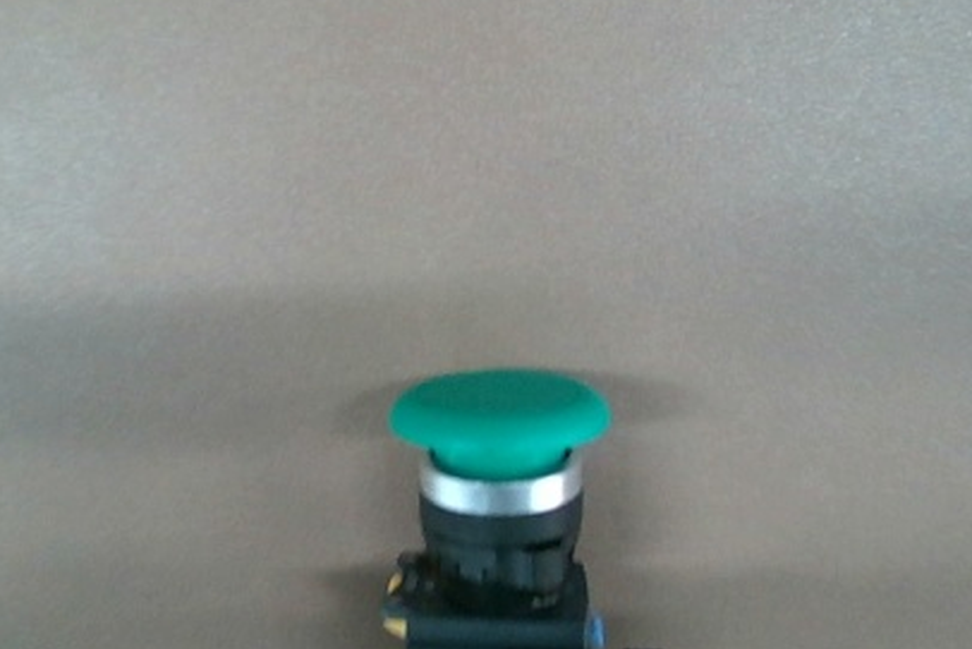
1. I'd like the real length of the green-capped button, please.
I'd say 3.8 centimetres.
